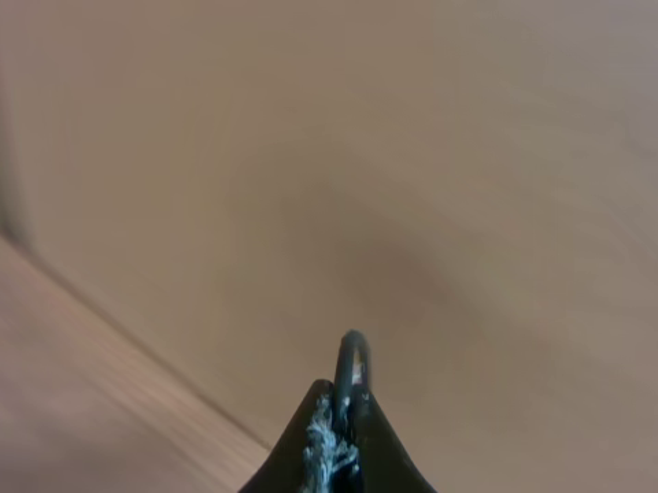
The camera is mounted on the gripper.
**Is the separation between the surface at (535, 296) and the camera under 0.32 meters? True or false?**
true

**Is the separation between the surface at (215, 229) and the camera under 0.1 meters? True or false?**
false

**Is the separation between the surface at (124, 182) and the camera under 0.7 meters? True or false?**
true

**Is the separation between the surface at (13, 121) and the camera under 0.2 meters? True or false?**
false

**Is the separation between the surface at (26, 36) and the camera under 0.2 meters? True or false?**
false

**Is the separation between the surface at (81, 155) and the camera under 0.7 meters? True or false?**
true

